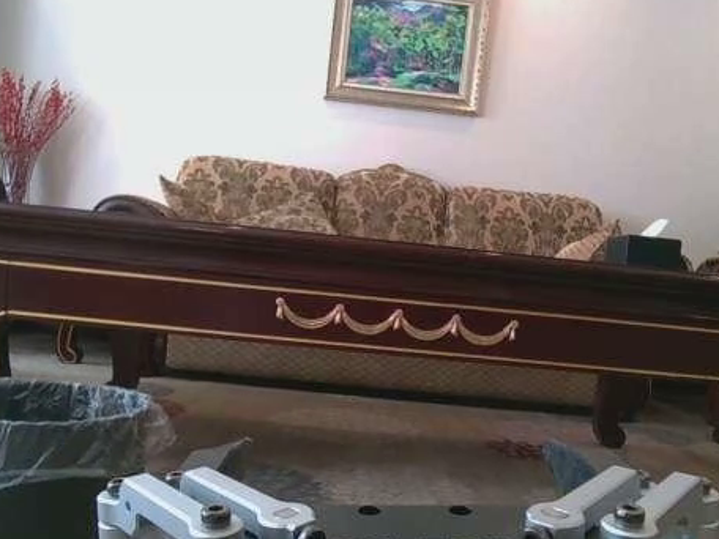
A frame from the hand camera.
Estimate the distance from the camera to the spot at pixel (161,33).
3.22 m
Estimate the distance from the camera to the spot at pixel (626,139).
3.26 m
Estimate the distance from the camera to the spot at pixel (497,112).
3.25 m
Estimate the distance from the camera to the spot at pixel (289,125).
3.23 m
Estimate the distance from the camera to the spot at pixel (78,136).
3.21 m
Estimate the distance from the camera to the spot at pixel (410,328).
1.15 m
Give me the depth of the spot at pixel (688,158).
3.26 m
